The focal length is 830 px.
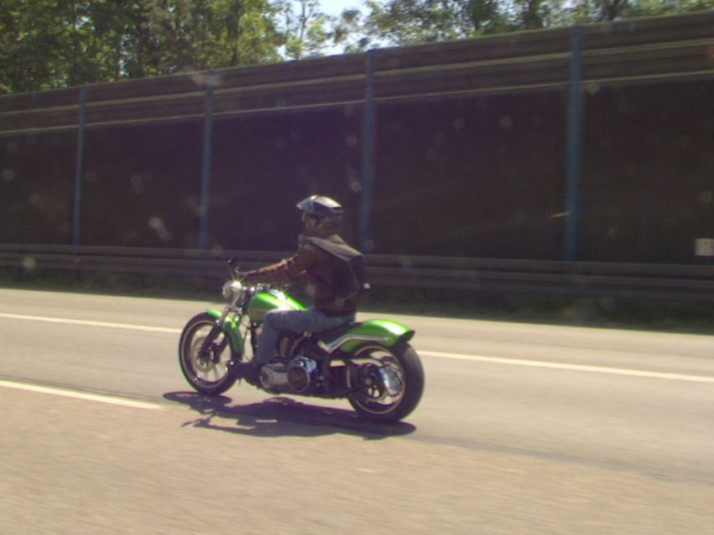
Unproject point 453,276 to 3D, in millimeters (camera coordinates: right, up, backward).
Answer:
(1618, -127, -14380)

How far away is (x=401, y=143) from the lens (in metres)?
16.2

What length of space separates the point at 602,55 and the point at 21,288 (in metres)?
13.1

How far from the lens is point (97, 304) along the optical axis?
1491cm

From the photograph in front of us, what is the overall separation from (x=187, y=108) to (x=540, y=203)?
8.39 metres

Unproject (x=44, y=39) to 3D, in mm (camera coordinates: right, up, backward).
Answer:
(-9672, 6771, -24456)

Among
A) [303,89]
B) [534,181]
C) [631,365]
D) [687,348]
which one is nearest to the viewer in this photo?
[631,365]

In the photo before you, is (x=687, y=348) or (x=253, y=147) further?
(x=253, y=147)

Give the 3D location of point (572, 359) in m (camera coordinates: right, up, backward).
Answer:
(2.42, -0.99, -9.71)

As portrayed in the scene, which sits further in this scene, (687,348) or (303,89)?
(303,89)

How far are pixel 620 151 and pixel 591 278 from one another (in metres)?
2.46

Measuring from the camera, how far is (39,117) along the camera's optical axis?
68.5ft

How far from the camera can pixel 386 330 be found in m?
6.16

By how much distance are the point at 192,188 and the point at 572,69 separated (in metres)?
8.57

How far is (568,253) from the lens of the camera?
14.9m

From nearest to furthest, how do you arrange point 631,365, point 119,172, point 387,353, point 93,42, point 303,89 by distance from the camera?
point 387,353
point 631,365
point 303,89
point 119,172
point 93,42

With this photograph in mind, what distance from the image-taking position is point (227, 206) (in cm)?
1811

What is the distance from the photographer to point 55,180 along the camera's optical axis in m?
20.5

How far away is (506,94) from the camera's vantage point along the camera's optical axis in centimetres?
1530

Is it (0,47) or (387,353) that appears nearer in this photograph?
(387,353)

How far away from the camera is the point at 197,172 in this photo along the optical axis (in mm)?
18478

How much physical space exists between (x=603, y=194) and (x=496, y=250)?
2081 millimetres

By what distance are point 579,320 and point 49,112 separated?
14.4 meters
